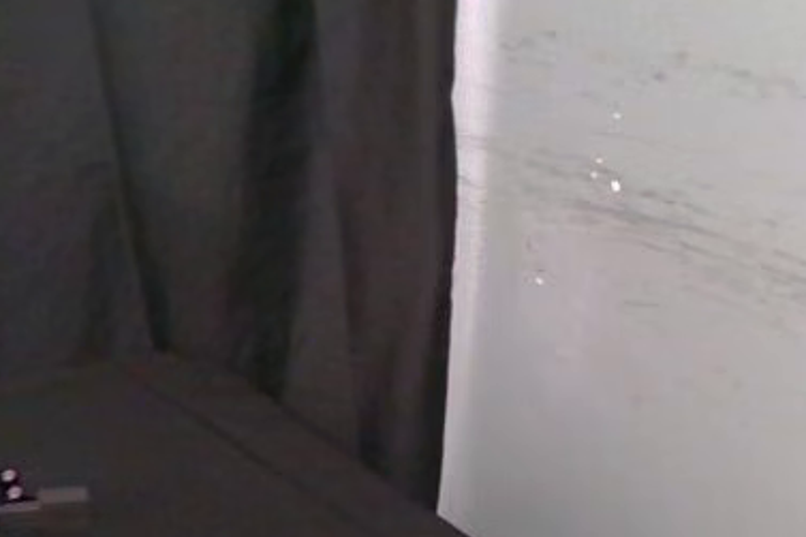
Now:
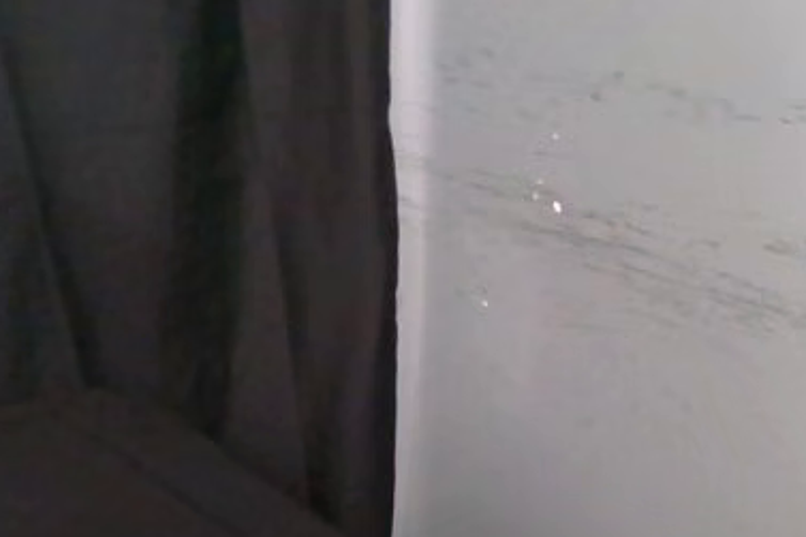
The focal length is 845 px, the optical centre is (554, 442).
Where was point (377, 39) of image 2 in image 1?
[443, 19]
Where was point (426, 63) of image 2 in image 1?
[489, 43]
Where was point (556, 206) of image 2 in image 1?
[615, 185]
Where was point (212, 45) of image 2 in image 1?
[287, 23]
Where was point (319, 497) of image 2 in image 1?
[371, 467]
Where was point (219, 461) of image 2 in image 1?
[285, 423]
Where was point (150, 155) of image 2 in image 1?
[225, 128]
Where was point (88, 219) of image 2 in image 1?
[165, 188]
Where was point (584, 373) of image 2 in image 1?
[637, 350]
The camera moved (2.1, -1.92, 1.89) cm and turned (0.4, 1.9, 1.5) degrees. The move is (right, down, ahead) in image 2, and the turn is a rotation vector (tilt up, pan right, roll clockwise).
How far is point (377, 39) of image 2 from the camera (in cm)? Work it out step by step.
Same point in image 1: (443, 19)
Lens distortion: small
Corrected for the turn = (443, 19) rotated by (-0.4, -1.9, -1.5) degrees = (404, 28)
Shift in x = 404 - 377 = 27 px
Pixels from centre = 404 - 554 = -150 px
Depth = (focal length * move right - pixels from centre * move ahead) / shift = (845 * 2.1 - (-150) * 1.89) / 27 = (1774.5 - (-283.5)) / 27 = 2058 / 27 = 76.2 cm
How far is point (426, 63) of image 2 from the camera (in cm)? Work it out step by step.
Same point in image 1: (489, 43)
Lens distortion: small
Corrected for the turn = (489, 43) rotated by (-0.4, -1.9, -1.5) degrees = (451, 51)
Shift in x = 451 - 426 = 25 px
Pixels from centre = 451 - 554 = -103 px
Depth = (focal length * move right - pixels from centre * move ahead) / shift = (845 * 2.1 - (-103) * 1.89) / 25 = (1774.5 - (-194.67)) / 25 = 1969.17 / 25 = 78.8 cm
